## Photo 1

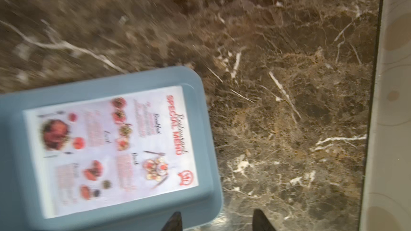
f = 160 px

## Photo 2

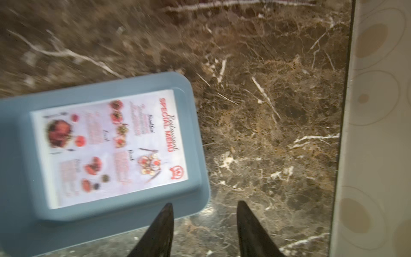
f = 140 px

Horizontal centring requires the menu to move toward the right.
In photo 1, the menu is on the left.
